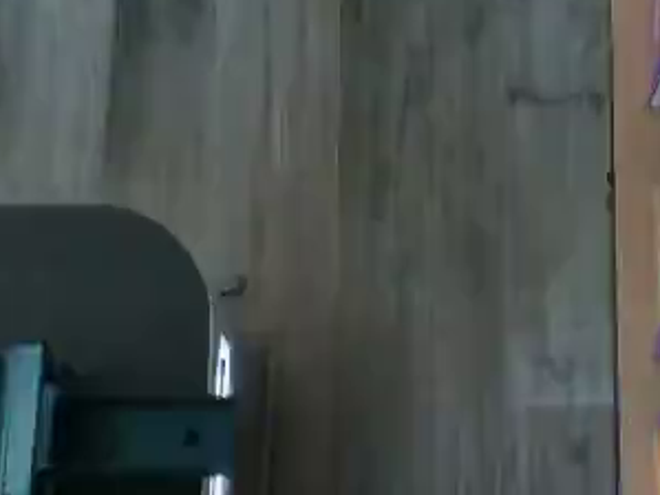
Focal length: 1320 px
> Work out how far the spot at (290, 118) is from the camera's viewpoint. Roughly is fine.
44 in
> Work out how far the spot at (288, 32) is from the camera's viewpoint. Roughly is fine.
44 in
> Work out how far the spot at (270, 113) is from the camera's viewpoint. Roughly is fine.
44 in
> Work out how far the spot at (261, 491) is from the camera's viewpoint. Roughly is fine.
41 in
